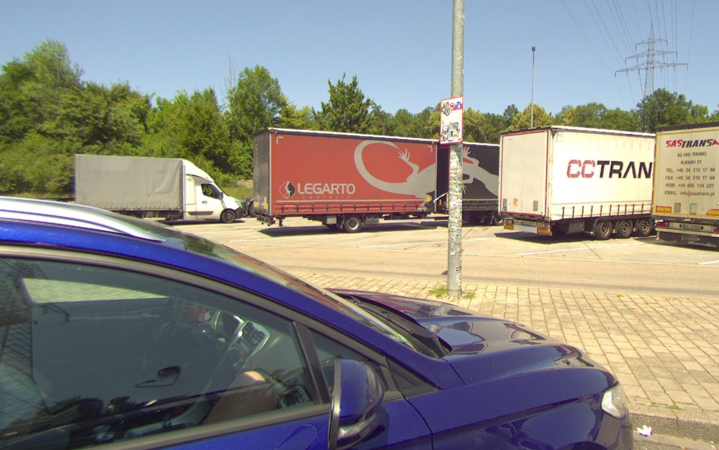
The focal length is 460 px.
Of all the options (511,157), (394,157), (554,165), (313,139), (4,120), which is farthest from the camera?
(4,120)

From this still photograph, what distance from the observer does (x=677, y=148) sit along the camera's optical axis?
1469 centimetres

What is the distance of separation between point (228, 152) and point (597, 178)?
31952 mm

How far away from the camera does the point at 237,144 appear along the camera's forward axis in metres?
41.5

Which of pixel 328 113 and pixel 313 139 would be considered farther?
pixel 328 113

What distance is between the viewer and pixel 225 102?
49.0 metres

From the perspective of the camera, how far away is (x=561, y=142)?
15.5m

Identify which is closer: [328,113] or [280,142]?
[280,142]

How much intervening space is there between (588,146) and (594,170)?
2.91 ft

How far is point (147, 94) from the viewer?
4746 cm

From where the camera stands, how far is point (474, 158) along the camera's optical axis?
21831mm

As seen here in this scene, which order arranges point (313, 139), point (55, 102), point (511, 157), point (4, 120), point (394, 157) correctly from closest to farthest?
point (511, 157), point (313, 139), point (394, 157), point (4, 120), point (55, 102)

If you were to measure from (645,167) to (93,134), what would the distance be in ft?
127

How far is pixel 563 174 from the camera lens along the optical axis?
15625mm

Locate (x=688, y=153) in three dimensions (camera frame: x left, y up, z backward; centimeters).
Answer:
(-1097, 230, -1430)

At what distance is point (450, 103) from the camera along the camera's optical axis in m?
6.33

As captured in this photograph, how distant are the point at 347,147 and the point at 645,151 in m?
12.2

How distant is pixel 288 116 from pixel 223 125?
18.9ft

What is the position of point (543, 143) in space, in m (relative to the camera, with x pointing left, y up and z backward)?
(-6.27, 2.65, -14.98)

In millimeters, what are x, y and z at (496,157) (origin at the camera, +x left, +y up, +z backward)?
(-5403, 2542, -17484)

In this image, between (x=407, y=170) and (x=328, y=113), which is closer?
(x=407, y=170)

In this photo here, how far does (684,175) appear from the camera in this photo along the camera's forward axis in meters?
14.5

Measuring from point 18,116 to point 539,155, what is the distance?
45.3 m
